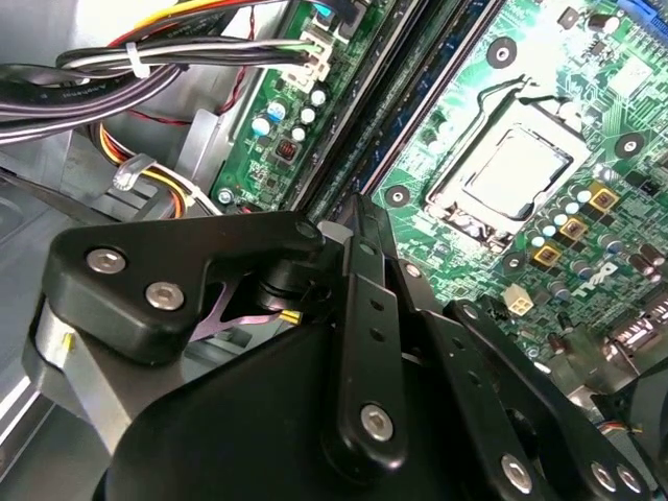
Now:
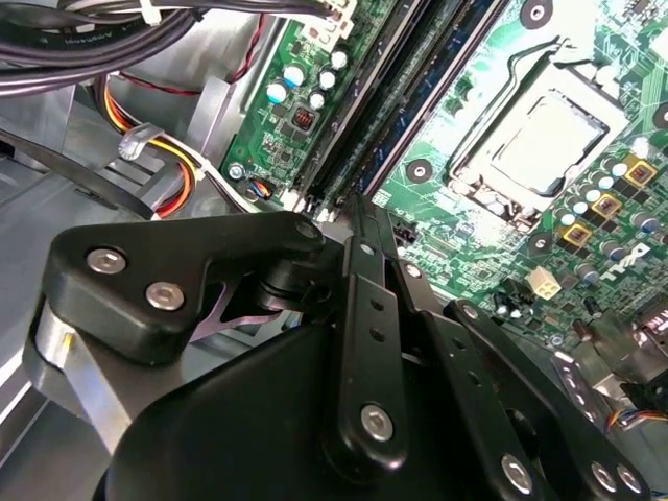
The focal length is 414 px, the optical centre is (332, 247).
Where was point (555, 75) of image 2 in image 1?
[521, 110]
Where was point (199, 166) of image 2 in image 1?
[190, 193]
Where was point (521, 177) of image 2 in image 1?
[492, 203]
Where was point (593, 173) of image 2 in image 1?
[561, 198]
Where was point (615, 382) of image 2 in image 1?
[585, 393]
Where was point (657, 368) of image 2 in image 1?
[623, 380]
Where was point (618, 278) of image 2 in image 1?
[589, 294]
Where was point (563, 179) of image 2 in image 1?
[532, 204]
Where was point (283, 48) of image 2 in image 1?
[267, 84]
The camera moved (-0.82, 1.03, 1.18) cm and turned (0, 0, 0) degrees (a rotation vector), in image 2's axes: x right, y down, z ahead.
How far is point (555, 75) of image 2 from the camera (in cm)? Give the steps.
Match in image 1: (521, 110)
Lens distortion: small
With the camera's turn undone = (521, 110) rotated by (0, 0, 0) degrees = (521, 110)
Parallax in y = 110 − 75 = 35 px
Pixels from centre = 110 − 247 = -137 px
Depth = (focal length × move down − pixels from centre × move ahead) / parallax = (414 × 1.03 − (-137) × 1.18) / 35 = (426.42 − (-161.66)) / 35 = 588.08 / 35 = 16.8 cm
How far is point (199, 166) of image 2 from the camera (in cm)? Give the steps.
Match in image 1: (190, 193)
Lens distortion: small
With the camera's turn undone = (190, 193) rotated by (0, 0, 0) degrees = (190, 193)
Parallax in y = 193 − 166 = 27 px
Pixels from centre = 193 − 247 = -54 px
Depth = (focal length × move down − pixels from centre × move ahead) / parallax = (414 × 1.03 − (-54) × 1.18) / 27 = (426.42 − (-63.72)) / 27 = 490.14 / 27 = 18.2 cm
